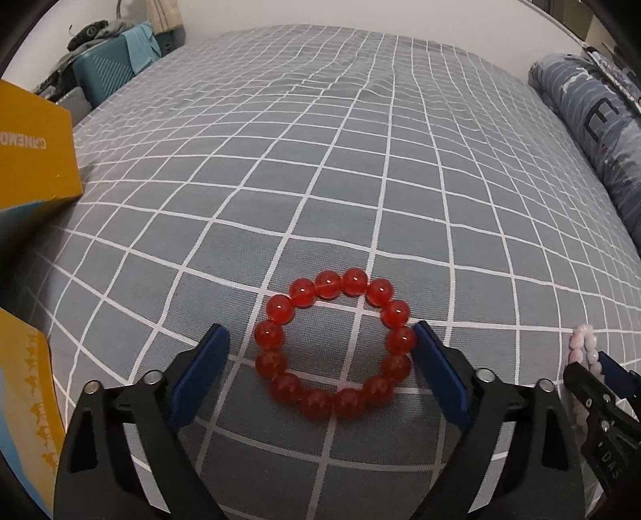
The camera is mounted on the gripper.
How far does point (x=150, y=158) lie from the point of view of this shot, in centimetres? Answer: 19.9 cm
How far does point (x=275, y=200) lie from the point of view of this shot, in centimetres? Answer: 15.9 cm
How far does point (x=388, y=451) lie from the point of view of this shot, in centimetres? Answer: 7.8 cm
